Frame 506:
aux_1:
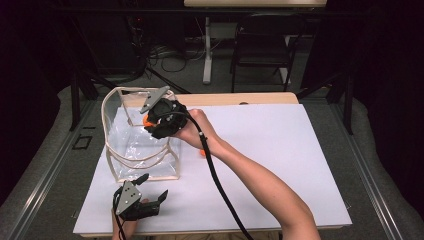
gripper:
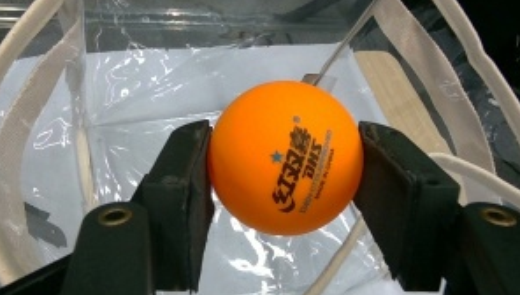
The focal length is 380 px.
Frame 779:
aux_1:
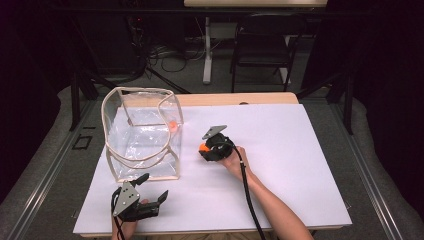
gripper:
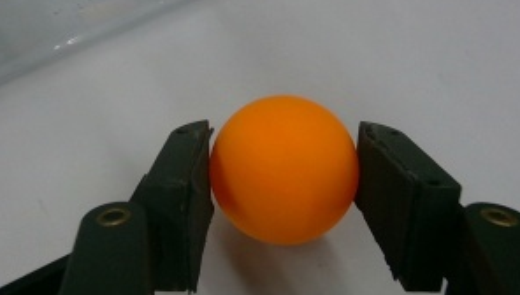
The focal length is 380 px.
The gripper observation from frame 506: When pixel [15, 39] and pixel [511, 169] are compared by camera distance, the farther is pixel [511, 169].
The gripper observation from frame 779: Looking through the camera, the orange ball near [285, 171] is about 7.4 cm away.
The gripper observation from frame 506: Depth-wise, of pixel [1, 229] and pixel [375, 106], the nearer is pixel [1, 229].
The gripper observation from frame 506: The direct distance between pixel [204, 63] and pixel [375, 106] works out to 21.3 cm.
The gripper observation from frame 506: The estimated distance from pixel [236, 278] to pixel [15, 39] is 24.6 cm.
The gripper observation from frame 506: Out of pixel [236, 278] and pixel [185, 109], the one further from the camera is pixel [185, 109].
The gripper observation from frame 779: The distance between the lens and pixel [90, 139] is 13.2 cm.
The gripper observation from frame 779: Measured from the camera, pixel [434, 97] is 15.5 cm away.
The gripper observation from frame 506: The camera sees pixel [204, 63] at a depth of 41.7 cm.
